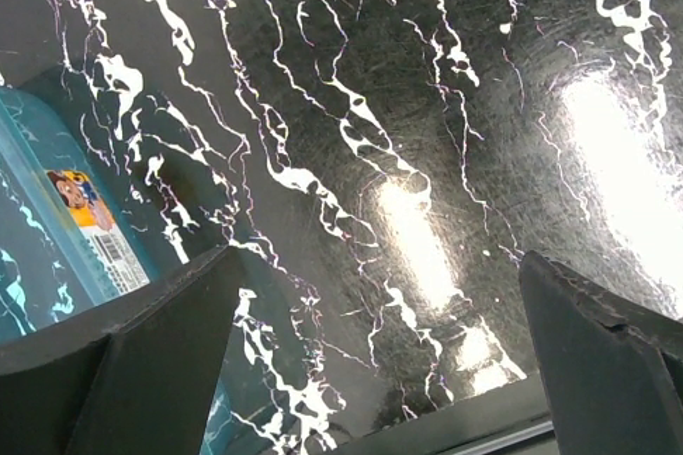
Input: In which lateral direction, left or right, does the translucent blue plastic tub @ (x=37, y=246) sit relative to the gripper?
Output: left
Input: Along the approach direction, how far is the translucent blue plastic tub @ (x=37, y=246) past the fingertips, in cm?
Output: approximately 14.7 cm
